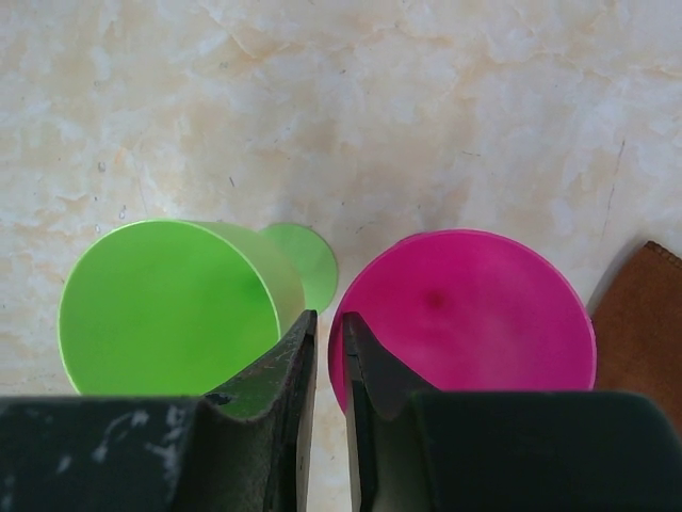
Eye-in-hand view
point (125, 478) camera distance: 30 mm
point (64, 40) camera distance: 310 mm
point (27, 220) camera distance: 328 mm
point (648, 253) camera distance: 263 mm
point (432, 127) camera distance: 284 mm
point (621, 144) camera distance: 270 mm
